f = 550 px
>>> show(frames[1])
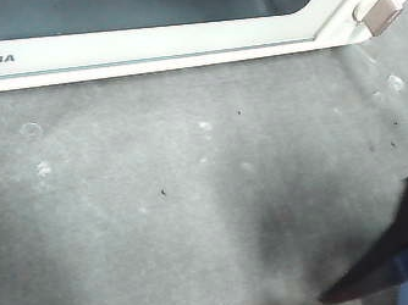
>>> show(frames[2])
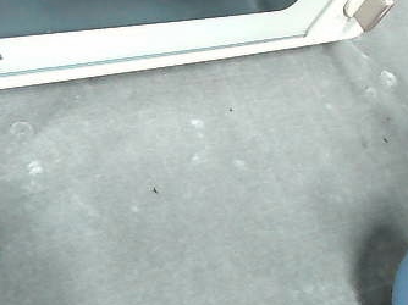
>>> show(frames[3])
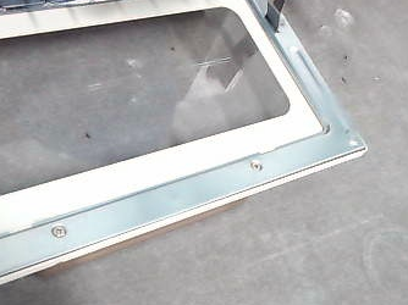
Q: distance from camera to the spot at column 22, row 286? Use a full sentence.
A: The camera's distance to the spot at column 22, row 286 comes out to 27.5cm.
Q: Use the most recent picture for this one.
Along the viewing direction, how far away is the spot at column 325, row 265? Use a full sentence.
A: Along the camera's viewing axis, the spot at column 325, row 265 is 34.7cm out.
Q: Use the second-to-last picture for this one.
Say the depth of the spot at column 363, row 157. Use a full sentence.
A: Measured from the camera, the spot at column 363, row 157 is 45.7cm away.
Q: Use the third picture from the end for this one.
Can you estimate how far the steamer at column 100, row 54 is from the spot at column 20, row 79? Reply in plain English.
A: Straight-line distance, the spot at column 20, row 79 to the steamer at column 100, row 54: 5.2cm.
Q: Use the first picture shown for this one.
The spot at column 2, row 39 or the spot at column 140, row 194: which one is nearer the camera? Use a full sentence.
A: Comparing the spot at column 2, row 39 with the spot at column 140, row 194, the nearer to the camera is the spot at column 2, row 39.
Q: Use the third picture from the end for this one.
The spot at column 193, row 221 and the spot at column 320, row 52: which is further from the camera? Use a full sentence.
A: Of the spot at column 193, row 221 and the spot at column 320, row 52, the one with the larger depth is the spot at column 320, row 52.
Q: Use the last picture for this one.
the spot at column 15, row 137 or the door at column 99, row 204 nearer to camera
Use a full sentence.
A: Comparing the spot at column 15, row 137 with the door at column 99, row 204, the nearer to the camera is the door at column 99, row 204.
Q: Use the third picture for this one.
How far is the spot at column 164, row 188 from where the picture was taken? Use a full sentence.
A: The picture puts the spot at column 164, row 188 at a depth of 29.3cm.
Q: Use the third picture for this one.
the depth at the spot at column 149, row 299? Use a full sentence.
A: The depth of the spot at column 149, row 299 is 29.5cm.
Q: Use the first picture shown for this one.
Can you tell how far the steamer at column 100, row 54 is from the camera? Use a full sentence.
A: The steamer at column 100, row 54 lies at roughly 35.8cm from the camera.
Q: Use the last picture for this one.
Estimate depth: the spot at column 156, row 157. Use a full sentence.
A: As far as I can tell, the spot at column 156, row 157 is 30.4cm from the camera.
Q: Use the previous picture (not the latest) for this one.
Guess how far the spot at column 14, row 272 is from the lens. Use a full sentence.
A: Seen from the camera, the spot at column 14, row 272 lies at a depth of 31.2cm.
